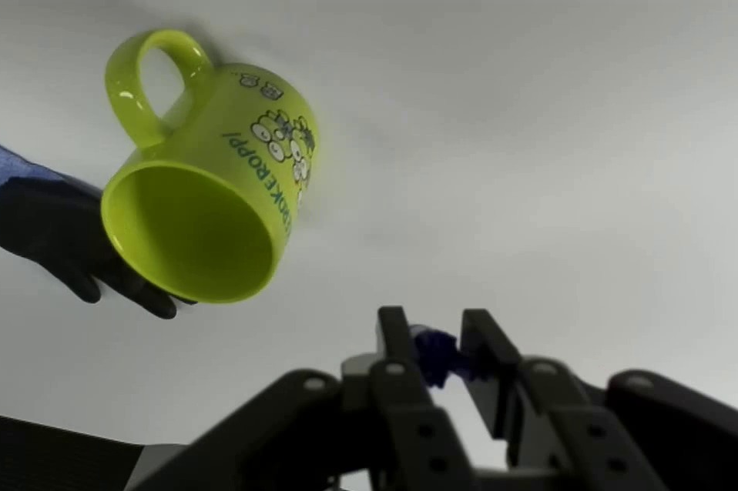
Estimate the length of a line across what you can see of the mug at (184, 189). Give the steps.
Real size ≈ 12.3 cm
Endpoints: (152, 282), (229, 64)
Apparent size = √((229 - 152)² + (282 - 64)²) = 231 px
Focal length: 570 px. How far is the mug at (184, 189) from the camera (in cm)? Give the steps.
Depth = focal length × real size / apparent size = 570 × 12.3 / 231 = 30.4 cm
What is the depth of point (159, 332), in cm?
51.1
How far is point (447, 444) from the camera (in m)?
0.094
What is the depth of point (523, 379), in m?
0.124
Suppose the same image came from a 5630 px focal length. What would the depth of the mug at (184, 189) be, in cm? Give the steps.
Depth = focal length × real size / apparent size = 5630 × 12.3 / 231 = 299.8 cm
